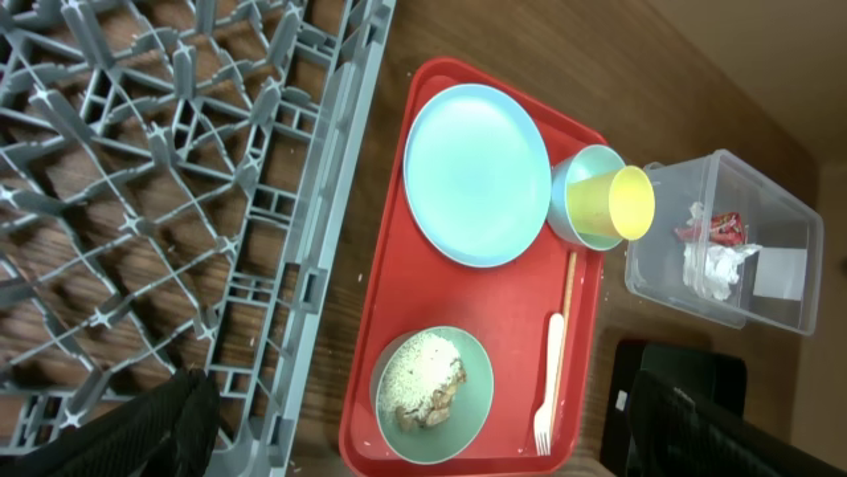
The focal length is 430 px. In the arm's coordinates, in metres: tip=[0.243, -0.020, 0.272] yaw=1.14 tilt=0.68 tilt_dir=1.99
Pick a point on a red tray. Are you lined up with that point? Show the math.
Red tray: pixel (498, 302)
Spot straight below the gripper: (256, 292)
Gap right in the picture ≈ 0.251 m
Gap up in the picture ≈ -0.020 m
Picture right, in the arm's axes = (cos(yaw), sin(yaw)) = (cos(1.14), sin(1.14)) = (0.418, 0.909)
Picture up, in the arm's axes = (-sin(yaw), cos(yaw)) = (-0.909, 0.418)
Move = gap right × picture right + gap up × picture up = 0.251 × (0.418, 0.909) + (-0.020) × (-0.909, 0.418) = (0.123, 0.220) m
New position = tip + move = (0.243, -0.020) + (0.123, 0.220) = (0.366, 0.200) m
Distance to move = √(0.123² + 0.220²) = 0.252 m
Lined up (within 0.02 m)? 0.252 ≥ 0.02, so no
